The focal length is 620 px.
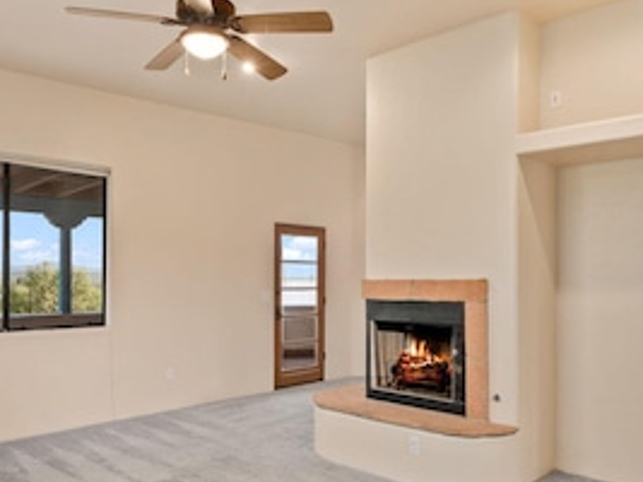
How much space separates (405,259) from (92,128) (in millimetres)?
3258

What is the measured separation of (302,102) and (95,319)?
9.95 feet

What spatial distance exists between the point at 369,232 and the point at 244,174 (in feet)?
8.54

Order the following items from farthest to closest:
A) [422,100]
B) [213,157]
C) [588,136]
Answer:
[213,157] → [422,100] → [588,136]

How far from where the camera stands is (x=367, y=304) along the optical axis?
5.02 m

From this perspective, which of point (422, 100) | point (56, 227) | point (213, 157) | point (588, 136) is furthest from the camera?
point (213, 157)

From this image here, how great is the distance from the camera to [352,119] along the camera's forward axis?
7.13m

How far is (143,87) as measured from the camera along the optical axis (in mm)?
5814

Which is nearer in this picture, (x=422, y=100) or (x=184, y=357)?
(x=422, y=100)

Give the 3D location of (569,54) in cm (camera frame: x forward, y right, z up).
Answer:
(437, 169, 128)

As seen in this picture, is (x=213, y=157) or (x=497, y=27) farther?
(x=213, y=157)

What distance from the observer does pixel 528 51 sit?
4364 millimetres

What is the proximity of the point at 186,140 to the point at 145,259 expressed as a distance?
4.48 ft

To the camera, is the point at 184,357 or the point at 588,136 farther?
the point at 184,357

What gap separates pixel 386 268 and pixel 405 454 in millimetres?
1403

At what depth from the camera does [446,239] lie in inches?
179

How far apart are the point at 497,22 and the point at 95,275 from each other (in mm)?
4223

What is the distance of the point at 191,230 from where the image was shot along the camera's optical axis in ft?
21.7

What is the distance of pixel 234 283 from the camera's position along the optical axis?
699 centimetres

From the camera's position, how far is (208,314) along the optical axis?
6.72 metres

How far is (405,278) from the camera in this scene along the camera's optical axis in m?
4.78

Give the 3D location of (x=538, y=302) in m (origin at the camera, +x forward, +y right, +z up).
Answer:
(4.38, 1.49, -0.43)

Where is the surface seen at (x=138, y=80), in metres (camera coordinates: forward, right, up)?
(5.60, -1.70, 1.48)
